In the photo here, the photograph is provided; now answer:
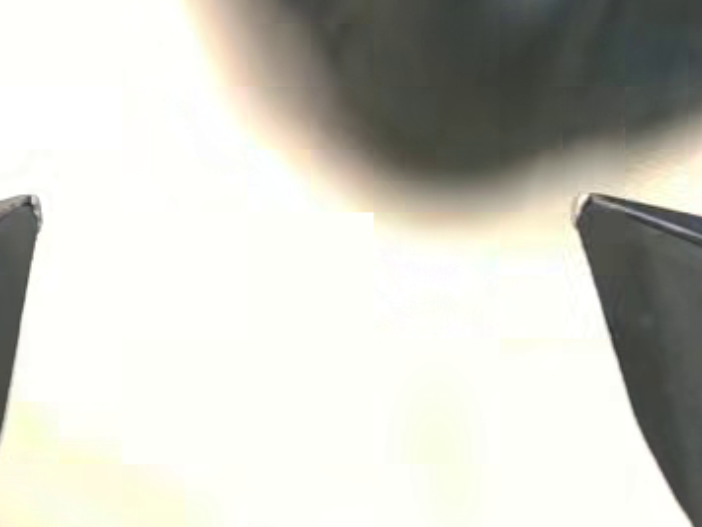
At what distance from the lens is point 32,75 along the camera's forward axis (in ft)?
0.578

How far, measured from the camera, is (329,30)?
173 millimetres

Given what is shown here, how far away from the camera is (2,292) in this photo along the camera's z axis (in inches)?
3.38

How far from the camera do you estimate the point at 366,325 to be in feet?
0.502

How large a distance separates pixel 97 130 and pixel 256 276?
5.2 centimetres

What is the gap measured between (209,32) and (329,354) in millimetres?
89

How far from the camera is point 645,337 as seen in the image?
0.306 ft

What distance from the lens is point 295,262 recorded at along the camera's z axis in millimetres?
159

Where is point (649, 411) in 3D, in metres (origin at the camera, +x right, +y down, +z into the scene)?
(0.033, 0.016, 0.093)

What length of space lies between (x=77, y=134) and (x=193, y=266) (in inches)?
1.76

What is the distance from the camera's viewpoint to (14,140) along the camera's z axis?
16.6 cm

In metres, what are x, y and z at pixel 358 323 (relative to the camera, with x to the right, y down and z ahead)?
(0.001, 0.011, 0.153)

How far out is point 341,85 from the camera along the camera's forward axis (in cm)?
17.6

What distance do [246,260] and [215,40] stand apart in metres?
0.063

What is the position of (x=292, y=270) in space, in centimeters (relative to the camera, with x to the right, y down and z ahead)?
(-1.2, 0.1, 15.8)

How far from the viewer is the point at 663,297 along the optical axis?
0.089 metres
